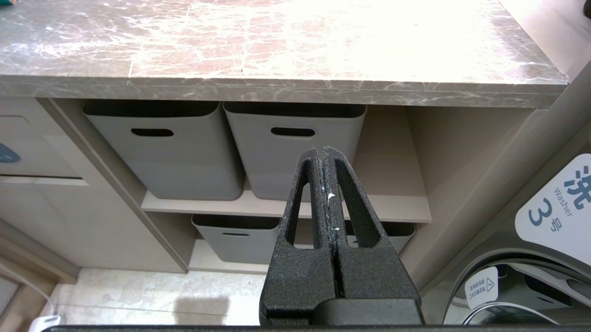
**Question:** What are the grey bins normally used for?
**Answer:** Storing or carrying things

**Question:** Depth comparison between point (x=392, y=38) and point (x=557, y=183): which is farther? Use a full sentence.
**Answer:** Between point (x=392, y=38) and point (x=557, y=183), the more distant from the lens is point (x=392, y=38).

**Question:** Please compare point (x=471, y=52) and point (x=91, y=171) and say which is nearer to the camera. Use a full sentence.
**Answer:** Looking at point (x=471, y=52) and point (x=91, y=171), what sits nearer the lens is point (x=471, y=52).

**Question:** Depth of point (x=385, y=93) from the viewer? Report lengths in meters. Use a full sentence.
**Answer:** The camera is separated from point (x=385, y=93) by 0.380 metres.

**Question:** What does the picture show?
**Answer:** A black gripper points toward grey storage bins on shelves under a marble-look counter, with part of a washer at the right.

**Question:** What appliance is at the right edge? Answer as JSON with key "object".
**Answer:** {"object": "washer"}

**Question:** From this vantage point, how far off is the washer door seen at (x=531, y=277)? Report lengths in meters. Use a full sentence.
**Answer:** The washer door seen at (x=531, y=277) is at a depth of 0.401 metres.

